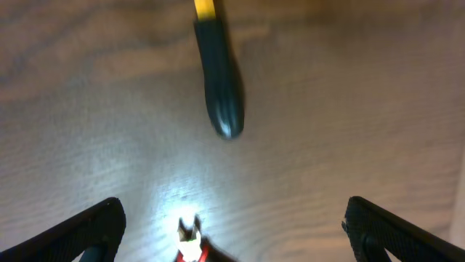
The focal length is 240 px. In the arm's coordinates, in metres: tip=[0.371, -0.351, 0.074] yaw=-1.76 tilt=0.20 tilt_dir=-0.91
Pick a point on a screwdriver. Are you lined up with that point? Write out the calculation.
Screwdriver: pixel (223, 83)
Where the gripper would land: (215, 146)
Error right in the picture ≈ 0.004 m
Error up in the picture ≈ 0.047 m
Picture right, in the arm's axes = (cos(yaw), sin(yaw)) = (cos(-1.76), sin(-1.76)) = (-0.188, -0.982)
Picture up, in the arm's axes = (-sin(yaw), cos(yaw)) = (0.982, -0.188)
Move = error right · picture right + error up · picture up = 0.004 · (-0.188, -0.982) + 0.047 · (0.982, -0.188) = (0.045, -0.013) m
New position = tip + move = (0.371, -0.351) + (0.045, -0.013) = (0.416, -0.364) m
Distance to move = √(0.045² + (-0.013)²) = 0.047 m
Lined up (within 0.02 m)? 0.047 ≥ 0.02, so no
